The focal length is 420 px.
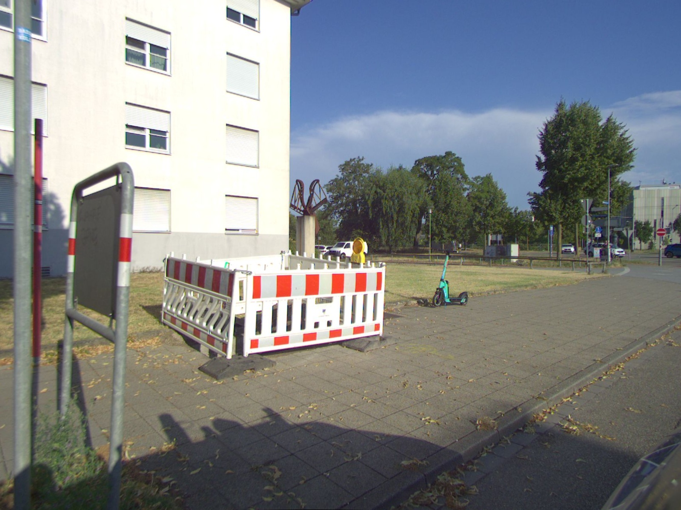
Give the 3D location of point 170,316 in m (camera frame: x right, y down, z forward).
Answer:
(-2.42, 0.84, 5.90)

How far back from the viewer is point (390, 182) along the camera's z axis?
166 ft

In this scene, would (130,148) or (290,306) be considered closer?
(290,306)

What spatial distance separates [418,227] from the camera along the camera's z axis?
61734 mm

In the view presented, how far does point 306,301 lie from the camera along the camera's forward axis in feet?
20.8

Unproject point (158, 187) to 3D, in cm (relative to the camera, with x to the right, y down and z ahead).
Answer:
(-641, -230, 1448)

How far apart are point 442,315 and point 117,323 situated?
18.4ft

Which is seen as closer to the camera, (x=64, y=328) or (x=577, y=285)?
(x=64, y=328)

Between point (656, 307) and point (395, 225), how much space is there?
40.4 m

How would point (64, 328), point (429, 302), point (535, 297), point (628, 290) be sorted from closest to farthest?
point (64, 328) < point (429, 302) < point (535, 297) < point (628, 290)

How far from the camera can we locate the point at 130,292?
30.1 feet

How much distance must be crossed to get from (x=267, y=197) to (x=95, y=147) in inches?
264

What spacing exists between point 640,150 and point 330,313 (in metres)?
34.4

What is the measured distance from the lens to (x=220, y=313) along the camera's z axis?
5997 mm

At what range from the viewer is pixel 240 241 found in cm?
1671

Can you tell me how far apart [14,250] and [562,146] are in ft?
113

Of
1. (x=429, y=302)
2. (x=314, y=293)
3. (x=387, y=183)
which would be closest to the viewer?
(x=314, y=293)

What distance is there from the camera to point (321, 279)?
5247 mm

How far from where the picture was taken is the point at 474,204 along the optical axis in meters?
61.7

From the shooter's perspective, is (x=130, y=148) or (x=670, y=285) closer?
(x=130, y=148)

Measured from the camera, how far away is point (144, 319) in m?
6.26

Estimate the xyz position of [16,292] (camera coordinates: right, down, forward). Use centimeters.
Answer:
(-705, 79, 879)

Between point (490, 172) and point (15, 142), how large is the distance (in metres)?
60.9
